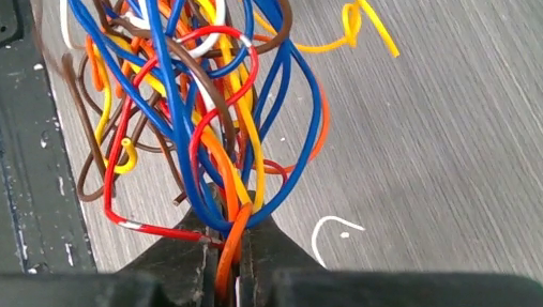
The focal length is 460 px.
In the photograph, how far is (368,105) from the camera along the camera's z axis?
33.3 centimetres

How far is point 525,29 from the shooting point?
0.320m

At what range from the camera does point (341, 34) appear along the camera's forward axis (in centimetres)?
34.4

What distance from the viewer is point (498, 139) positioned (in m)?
0.314

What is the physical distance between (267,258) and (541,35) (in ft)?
1.008

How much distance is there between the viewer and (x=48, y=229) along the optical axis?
0.369 metres

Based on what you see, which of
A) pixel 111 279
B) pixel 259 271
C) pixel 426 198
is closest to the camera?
pixel 111 279

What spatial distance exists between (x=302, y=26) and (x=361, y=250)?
0.169 m

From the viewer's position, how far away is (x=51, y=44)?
39.3cm

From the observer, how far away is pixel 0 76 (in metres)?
0.396

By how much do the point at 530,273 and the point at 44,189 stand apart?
1.188 ft

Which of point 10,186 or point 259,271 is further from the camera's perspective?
point 10,186

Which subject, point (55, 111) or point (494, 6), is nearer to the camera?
point (494, 6)

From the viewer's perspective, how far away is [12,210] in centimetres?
37.6

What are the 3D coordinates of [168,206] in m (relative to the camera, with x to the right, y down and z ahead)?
(-0.080, 0.041, 0.353)

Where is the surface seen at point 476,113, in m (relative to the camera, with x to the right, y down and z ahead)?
(0.137, -0.027, 0.319)

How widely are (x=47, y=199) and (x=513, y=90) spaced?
1.181ft

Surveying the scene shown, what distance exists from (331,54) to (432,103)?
3.10 inches

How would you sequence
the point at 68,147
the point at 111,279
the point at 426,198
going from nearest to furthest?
the point at 111,279, the point at 426,198, the point at 68,147

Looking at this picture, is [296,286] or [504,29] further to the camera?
[504,29]

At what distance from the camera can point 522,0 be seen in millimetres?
323

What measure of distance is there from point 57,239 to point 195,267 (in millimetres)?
331

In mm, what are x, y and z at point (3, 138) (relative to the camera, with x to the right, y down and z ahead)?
(-234, -13, 387)
